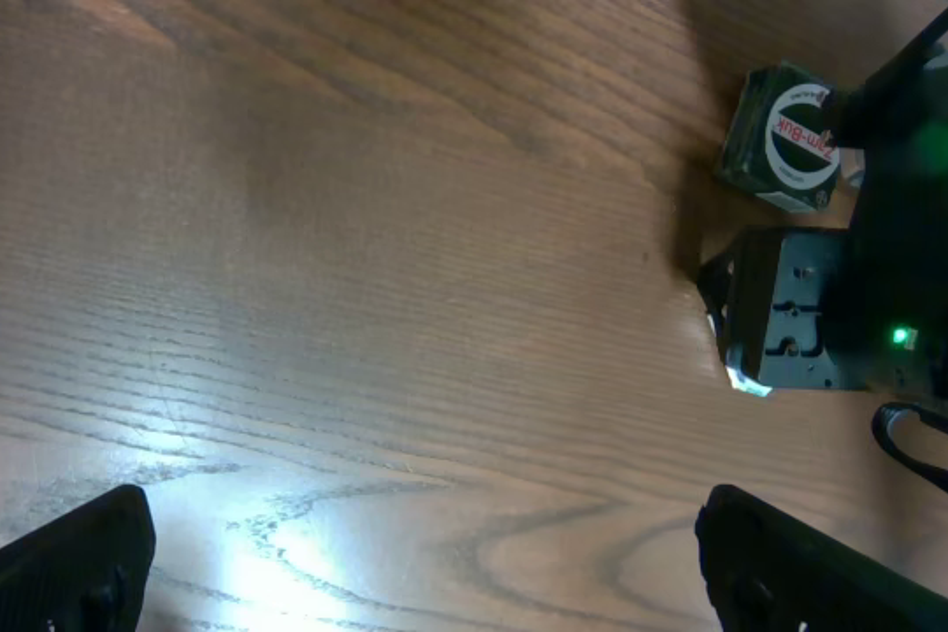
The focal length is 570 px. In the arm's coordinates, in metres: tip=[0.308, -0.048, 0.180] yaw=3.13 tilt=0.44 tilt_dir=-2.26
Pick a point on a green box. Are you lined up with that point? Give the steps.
Green box: pixel (780, 164)
Where the gripper would land: (306, 342)
Error right in the image ≈ 0.252 m
Error up in the image ≈ 0.094 m
Image right, in the arm's axes = (cos(yaw), sin(yaw)) = (cos(3.13), sin(3.13)) = (-1.000, 0.012)
Image up, in the arm's axes = (-sin(yaw), cos(yaw)) = (-0.012, -1.000)
Move = error right × image right + error up × image up = 0.252 × (-1.000, 0.012) + 0.094 × (-0.012, -1.000) = (-0.253, -0.091) m
New position = tip + move = (0.308, -0.048) + (-0.253, -0.091) = (0.055, -0.139) m
Length of the move = √((-0.253)² + (-0.091)²) = 0.269 m
Lined up (within 0.02 m)? 0.269 ≥ 0.02, so no
